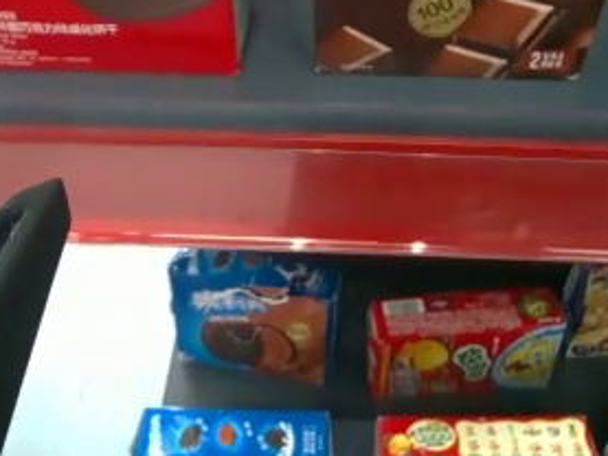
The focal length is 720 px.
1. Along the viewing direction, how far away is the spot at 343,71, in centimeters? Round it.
Maybe 26 centimeters.
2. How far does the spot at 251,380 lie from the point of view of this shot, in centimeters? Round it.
Around 63 centimeters.
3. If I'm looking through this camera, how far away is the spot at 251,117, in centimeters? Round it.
Somewhere near 25 centimeters.
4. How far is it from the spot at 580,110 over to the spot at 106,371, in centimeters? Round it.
That's roughly 111 centimeters.
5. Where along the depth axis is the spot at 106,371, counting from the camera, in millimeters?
1224 millimeters or so.
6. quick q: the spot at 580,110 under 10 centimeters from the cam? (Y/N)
N.
